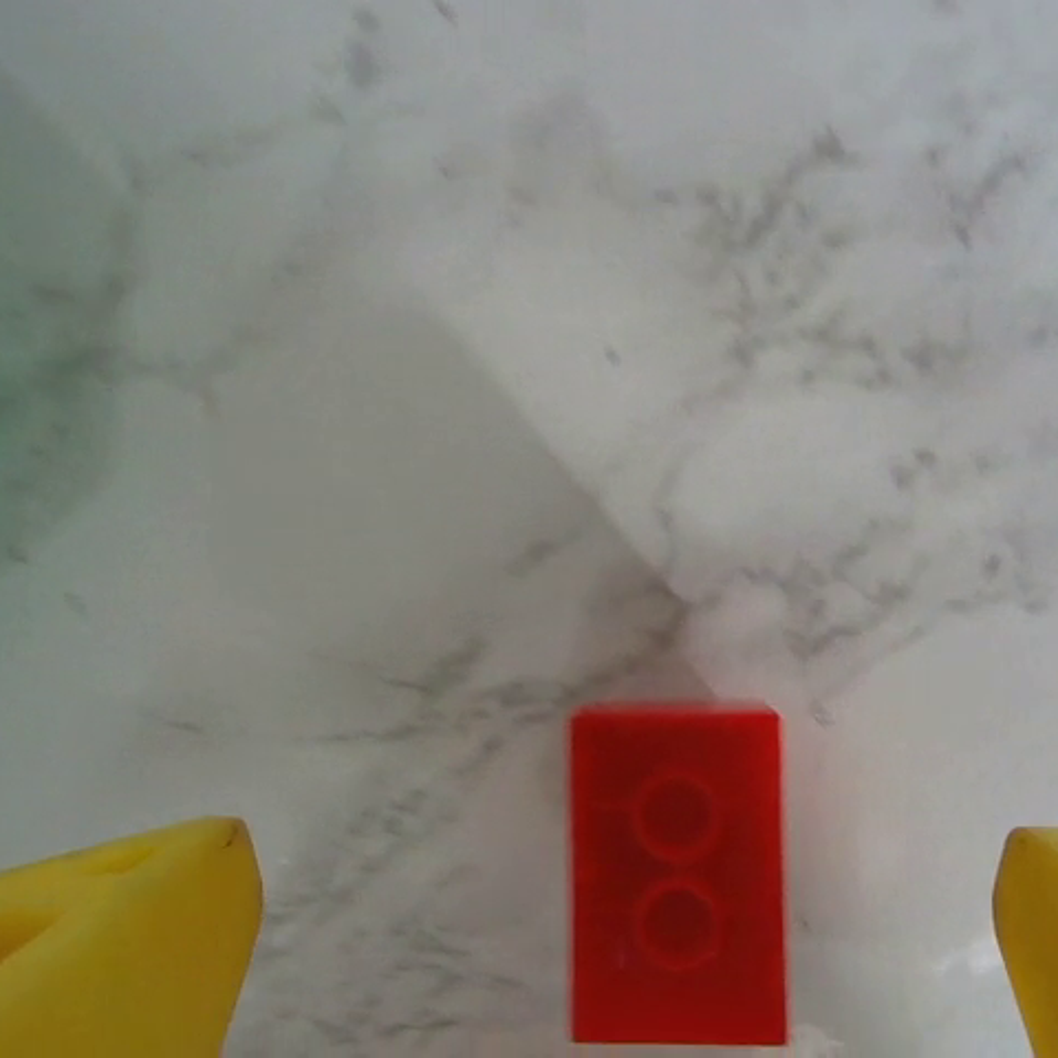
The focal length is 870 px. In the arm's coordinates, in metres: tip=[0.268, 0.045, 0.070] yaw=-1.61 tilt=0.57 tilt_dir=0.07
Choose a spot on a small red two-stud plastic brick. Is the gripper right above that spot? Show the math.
Small red two-stud plastic brick: at (675, 871)
Going straight down, the gripper lands at: (646, 812)
Offset right in the image ≈ 0.004 m
Offset up in the image ≈ -0.009 m
Image right, in the arm's axes = (cos(yaw), sin(yaw)) = (cos(-1.61), sin(-1.61)) = (-0.039, -0.999)
Image up, in the arm's axes = (-sin(yaw), cos(yaw)) = (0.999, -0.039)
Move = offset right × image right + offset up × image up = 0.004 × (-0.039, -0.999) + (-0.009) × (0.999, -0.039) = (-0.009, -0.004) m
Goal = tip + move = (0.268, 0.045) + (-0.009, -0.004) = (0.259, 0.041) m
Distance to move = √((-0.009)² + (-0.004)²) = 0.010 m
Lined up (within 0.02 m)? 0.010 < 0.02, so yes
